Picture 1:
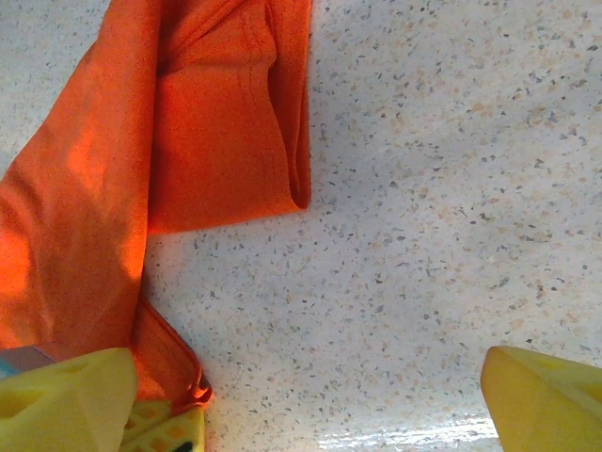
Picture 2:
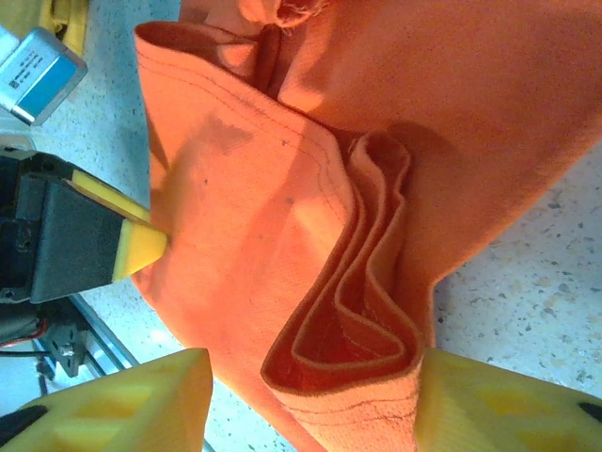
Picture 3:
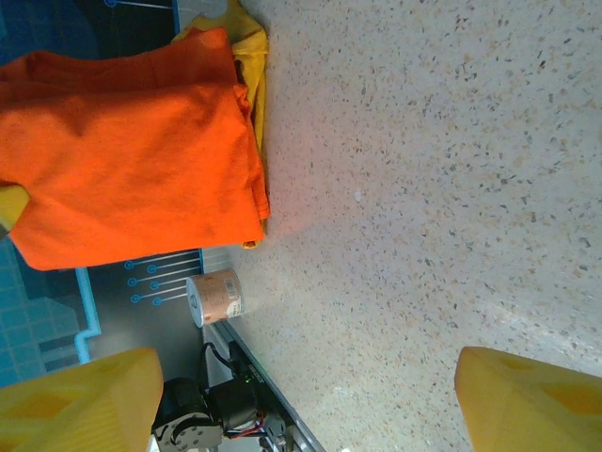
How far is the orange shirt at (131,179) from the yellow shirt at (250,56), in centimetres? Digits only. 15.9
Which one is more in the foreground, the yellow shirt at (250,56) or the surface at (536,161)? surface at (536,161)
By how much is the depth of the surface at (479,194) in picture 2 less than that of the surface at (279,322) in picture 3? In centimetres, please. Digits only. 31.8
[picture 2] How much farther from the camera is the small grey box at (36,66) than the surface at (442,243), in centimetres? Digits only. 5.4
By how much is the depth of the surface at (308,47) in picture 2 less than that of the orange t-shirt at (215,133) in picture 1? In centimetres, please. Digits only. 5.6
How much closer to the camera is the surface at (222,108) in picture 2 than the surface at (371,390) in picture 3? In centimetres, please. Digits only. 11.6
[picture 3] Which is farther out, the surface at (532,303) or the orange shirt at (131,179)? orange shirt at (131,179)
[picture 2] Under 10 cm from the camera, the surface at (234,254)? no
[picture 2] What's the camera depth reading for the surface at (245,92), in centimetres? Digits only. 16.7
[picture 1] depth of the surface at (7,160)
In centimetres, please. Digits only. 32.7
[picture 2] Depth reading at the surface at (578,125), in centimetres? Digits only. 9.8
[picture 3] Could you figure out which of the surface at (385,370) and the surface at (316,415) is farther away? surface at (316,415)
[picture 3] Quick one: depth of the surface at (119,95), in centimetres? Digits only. 32.2
